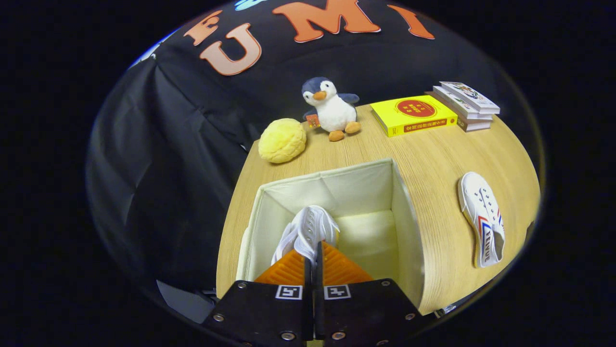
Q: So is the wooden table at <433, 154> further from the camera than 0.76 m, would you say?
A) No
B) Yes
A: A
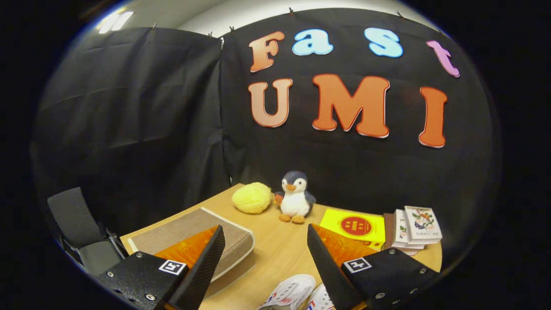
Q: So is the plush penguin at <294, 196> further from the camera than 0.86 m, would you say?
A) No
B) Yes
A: A
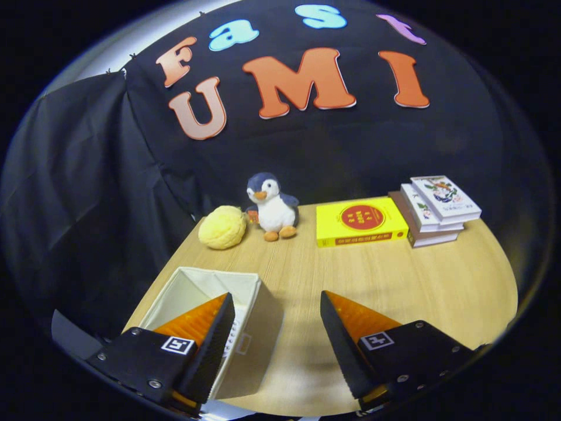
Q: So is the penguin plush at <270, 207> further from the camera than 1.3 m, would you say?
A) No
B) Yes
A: A
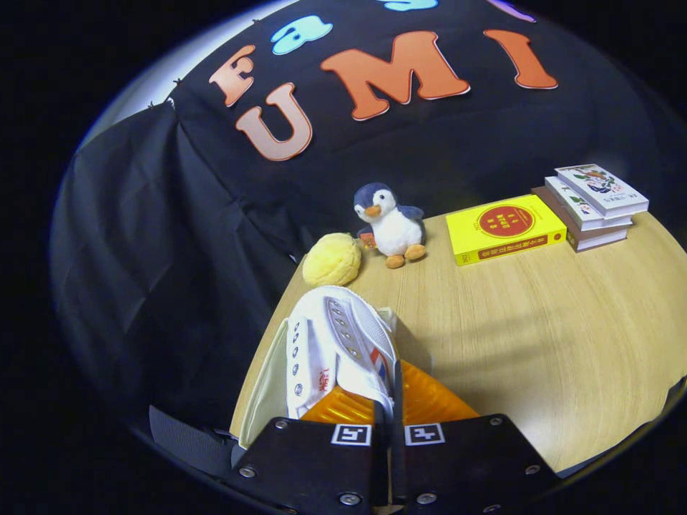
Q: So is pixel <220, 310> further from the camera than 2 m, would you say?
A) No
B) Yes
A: A
